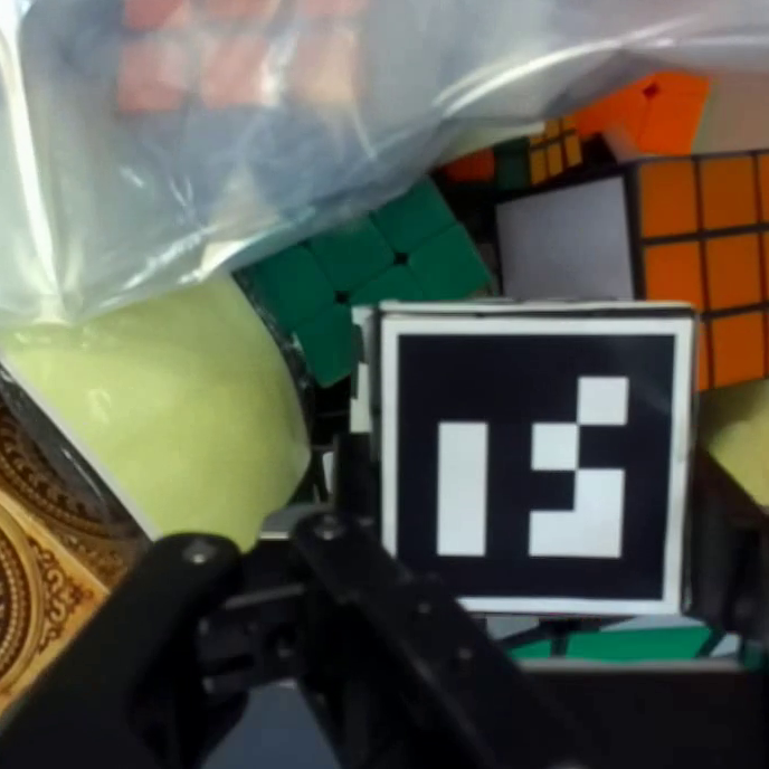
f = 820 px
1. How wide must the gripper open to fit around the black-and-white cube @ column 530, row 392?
5.4 centimeters wide.
